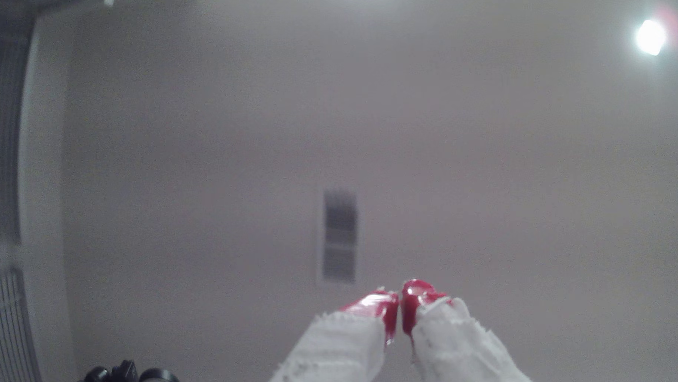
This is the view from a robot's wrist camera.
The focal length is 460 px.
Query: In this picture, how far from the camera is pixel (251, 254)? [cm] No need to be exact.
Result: 97 centimetres
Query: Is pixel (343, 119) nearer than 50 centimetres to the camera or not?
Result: No
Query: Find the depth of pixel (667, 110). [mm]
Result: 811 millimetres
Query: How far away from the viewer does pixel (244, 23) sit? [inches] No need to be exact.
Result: 37 inches
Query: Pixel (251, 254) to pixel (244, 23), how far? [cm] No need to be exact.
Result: 51 centimetres
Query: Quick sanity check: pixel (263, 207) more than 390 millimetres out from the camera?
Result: Yes
